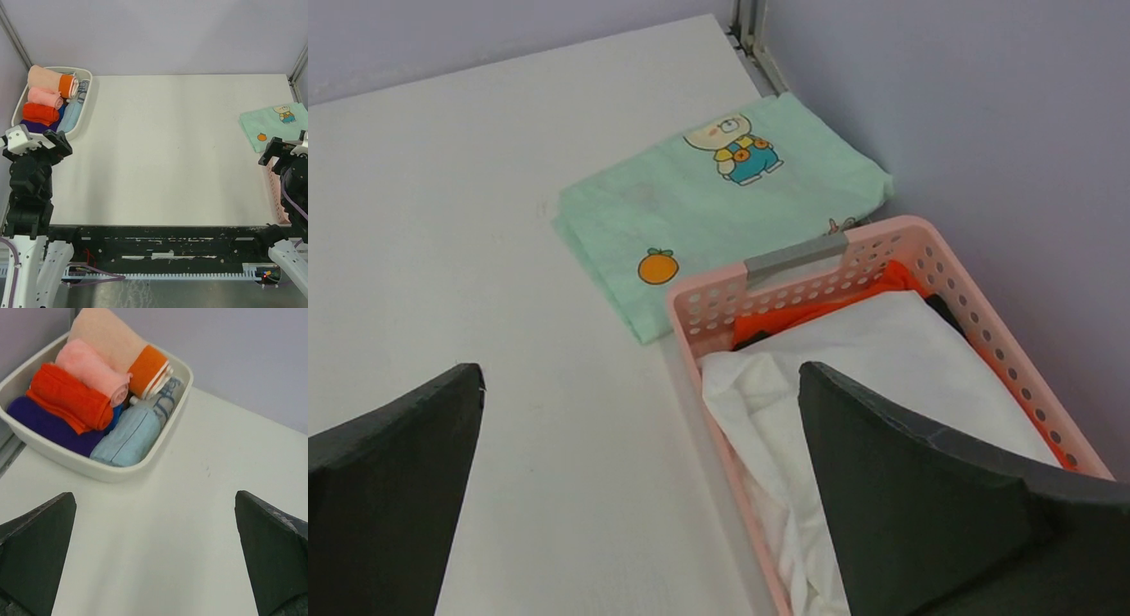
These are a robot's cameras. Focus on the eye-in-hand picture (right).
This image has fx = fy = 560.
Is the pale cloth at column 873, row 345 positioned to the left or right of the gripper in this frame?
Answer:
Right.
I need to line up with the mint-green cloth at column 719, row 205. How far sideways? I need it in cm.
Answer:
Right 7.2cm.
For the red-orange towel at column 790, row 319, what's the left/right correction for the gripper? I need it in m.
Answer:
Right 0.119m.
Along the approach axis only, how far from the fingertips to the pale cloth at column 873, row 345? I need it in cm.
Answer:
Approximately 14.4cm.
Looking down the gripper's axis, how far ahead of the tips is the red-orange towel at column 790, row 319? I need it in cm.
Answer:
Approximately 19.5cm.
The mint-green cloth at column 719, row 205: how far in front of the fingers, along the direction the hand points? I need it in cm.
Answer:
Approximately 32.3cm.
